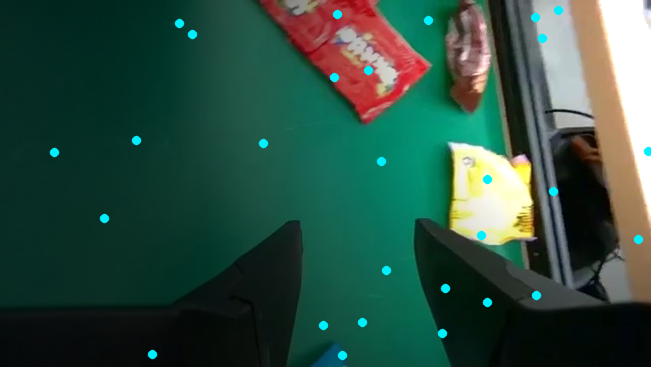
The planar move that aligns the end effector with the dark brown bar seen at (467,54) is 10 centimetres right and 6 centimetres up.
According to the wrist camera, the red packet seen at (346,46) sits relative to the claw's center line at 6 centimetres up.
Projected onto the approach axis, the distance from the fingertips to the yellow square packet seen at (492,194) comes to 13 centimetres.
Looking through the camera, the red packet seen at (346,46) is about 23 centimetres away.
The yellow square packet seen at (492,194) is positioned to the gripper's right.
